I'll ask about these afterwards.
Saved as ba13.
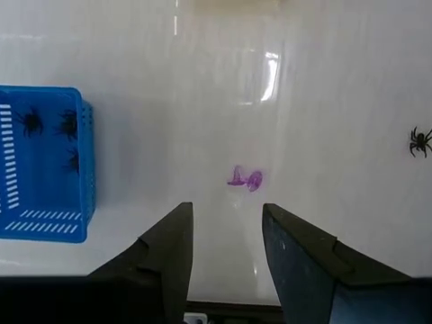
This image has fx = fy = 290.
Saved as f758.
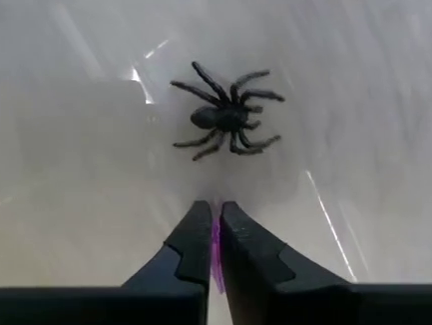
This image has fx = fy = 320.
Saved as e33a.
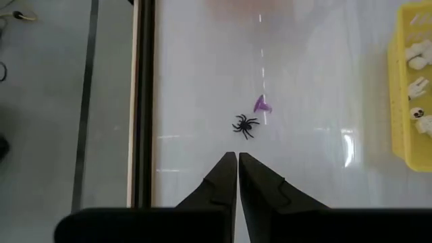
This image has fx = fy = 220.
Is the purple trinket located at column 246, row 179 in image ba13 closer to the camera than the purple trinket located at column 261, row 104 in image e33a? no
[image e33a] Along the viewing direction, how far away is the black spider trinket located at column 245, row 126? around 28.2 cm
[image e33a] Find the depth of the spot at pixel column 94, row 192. around 136.7 cm
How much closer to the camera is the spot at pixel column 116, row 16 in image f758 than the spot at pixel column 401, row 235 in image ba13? 25.8 cm
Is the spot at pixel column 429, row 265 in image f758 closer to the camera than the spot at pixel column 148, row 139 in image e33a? yes
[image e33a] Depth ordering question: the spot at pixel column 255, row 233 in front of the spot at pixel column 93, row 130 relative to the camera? yes
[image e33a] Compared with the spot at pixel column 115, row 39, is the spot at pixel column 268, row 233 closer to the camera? yes
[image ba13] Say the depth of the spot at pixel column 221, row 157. around 32.7 cm
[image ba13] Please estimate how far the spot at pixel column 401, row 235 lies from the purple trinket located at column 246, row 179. around 19.4 cm
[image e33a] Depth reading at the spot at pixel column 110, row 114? around 142.2 cm
